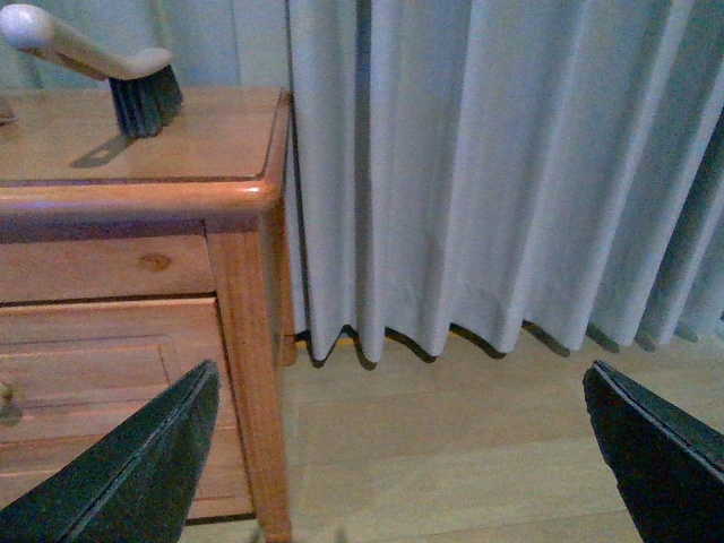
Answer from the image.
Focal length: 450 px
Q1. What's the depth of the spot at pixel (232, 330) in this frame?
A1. 39.5 cm

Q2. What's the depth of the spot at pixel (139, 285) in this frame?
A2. 37.2 cm

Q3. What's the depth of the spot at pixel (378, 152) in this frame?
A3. 64.7 cm

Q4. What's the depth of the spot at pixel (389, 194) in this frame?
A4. 69.1 cm

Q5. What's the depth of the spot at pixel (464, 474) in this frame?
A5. 70.7 cm

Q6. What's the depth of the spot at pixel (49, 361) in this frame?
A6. 38.2 cm

